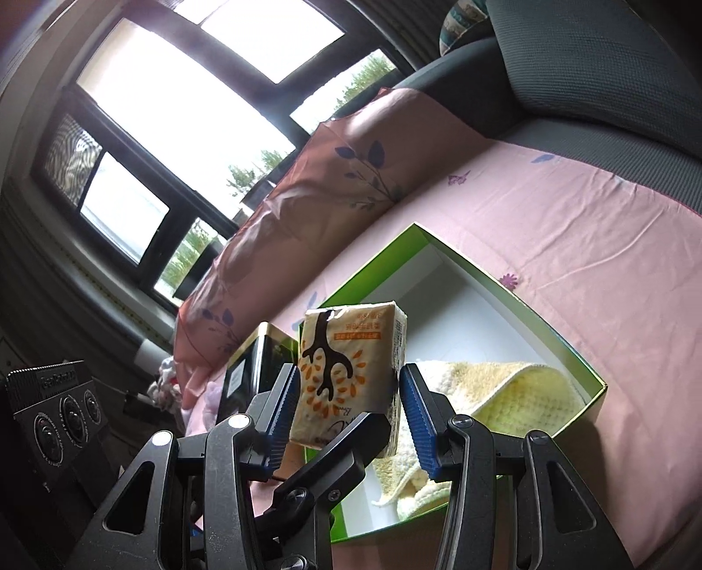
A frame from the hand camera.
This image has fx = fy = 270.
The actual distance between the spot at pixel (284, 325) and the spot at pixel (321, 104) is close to 110.4cm.
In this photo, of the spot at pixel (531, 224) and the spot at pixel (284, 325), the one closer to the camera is the spot at pixel (531, 224).
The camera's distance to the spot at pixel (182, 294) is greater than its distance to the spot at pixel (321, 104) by 39.9cm.
